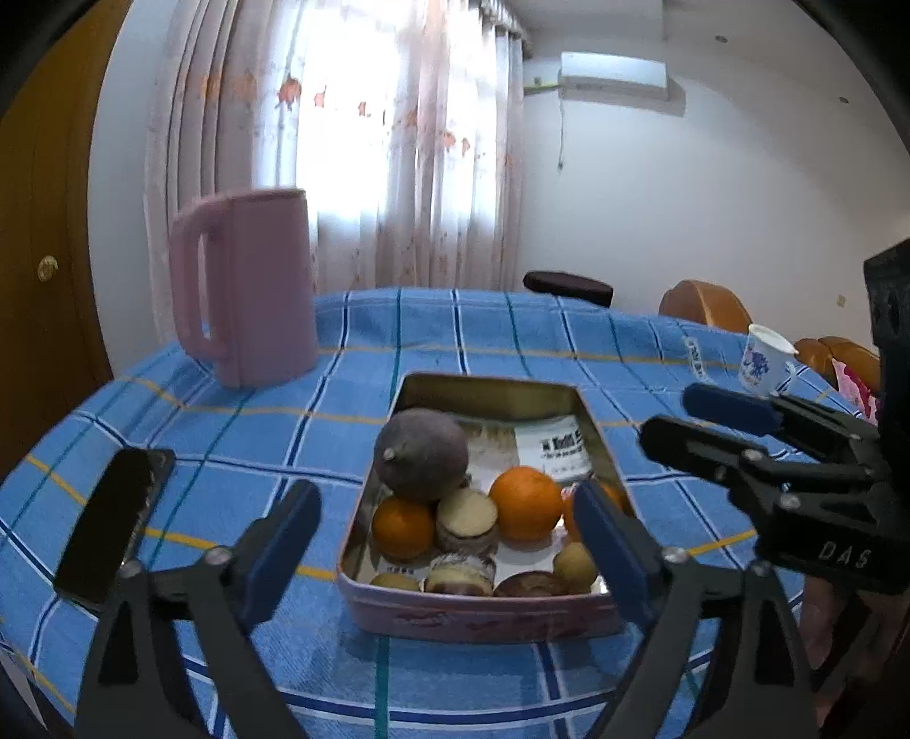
In terms of width, is the purple fruit located at (x=422, y=453) smaller than 30 mm? Yes or no?
No.

Judging by the image, which way, down or up, should the tin located at (x=484, y=617) go to reach the purple fruit located at (x=422, y=453)?
Up.

Imagine someone sliding the pink jug over to the purple fruit located at (x=422, y=453). Right or left, in the image?
Right.

To end up at the pink jug, should the tin located at (x=484, y=617) be nudged left or right?
Left.

The tin located at (x=484, y=617) is fixed. To meet it, should the pink jug go farther from the camera or closer to the camera? Reply with one of those two words.
Closer.

depth check: moving the pink jug to the purple fruit located at (x=422, y=453), does it go closer to the camera or farther from it?
Closer.

